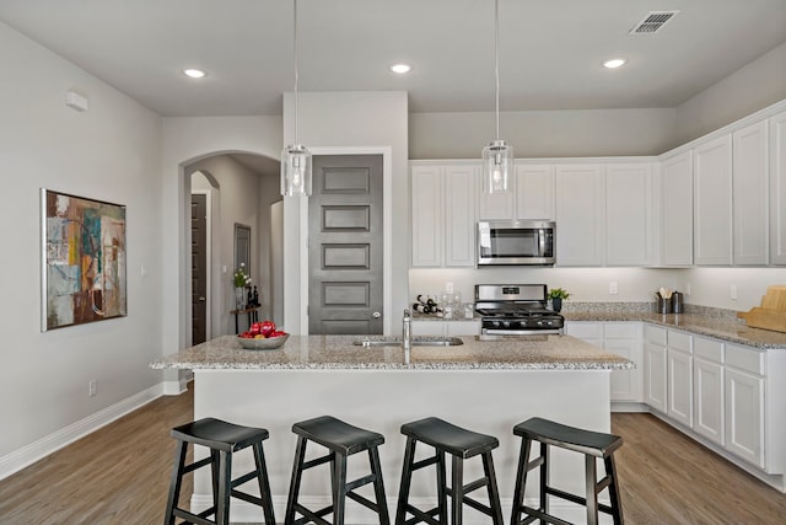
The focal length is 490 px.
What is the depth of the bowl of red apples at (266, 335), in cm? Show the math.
Edges: (237, 336), (289, 334)
True span ≈ 28.1 cm
Apparent span = √((289 - 237)² + (336 - 334)²) = 52 px
Distance from the camera = focal length · true span / apparent span = 490 · 28.1 / 52 = 264.8 cm
